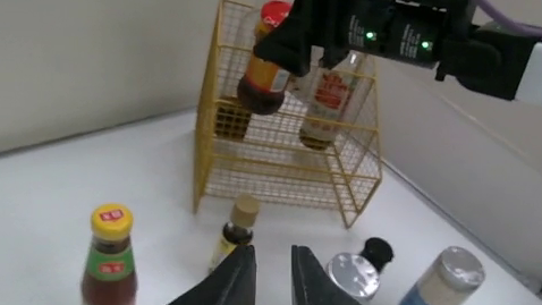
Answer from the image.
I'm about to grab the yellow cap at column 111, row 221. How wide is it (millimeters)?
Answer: 31mm.
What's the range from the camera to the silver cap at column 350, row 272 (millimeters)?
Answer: 455mm.
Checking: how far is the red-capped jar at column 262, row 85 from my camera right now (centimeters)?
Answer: 56cm.
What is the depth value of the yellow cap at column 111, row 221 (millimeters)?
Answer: 358mm.
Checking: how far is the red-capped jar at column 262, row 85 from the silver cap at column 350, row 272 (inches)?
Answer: 10in.
